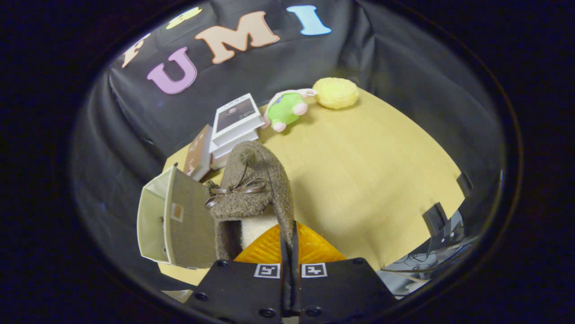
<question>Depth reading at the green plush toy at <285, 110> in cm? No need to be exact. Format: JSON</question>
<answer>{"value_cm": 42}</answer>
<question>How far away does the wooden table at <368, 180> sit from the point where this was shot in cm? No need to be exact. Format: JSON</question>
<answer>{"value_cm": 32}</answer>
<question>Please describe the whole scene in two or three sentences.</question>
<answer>A pale yellow-brown table stands in front of dark cloth with colourful letters on it. On the table are a fuzzy brown item, an open pale box, some white and brown box-like items, and soft green and yellow things. Part of a black gripper shows at the bottom of the round, wide-angle view.</answer>
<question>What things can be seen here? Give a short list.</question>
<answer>Table, letters, soft toys, open box, fuzzy brown item, gripper</answer>
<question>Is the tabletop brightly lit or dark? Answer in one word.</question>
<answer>Bright</answer>
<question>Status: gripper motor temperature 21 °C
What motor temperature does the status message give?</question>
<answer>The gripper motor temperature is 21 °C.</answer>
